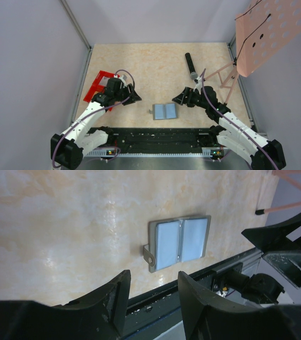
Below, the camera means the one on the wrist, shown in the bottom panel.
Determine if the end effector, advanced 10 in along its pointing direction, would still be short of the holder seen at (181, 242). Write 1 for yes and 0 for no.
0

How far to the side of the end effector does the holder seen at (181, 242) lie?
Close to 6 cm to the right.

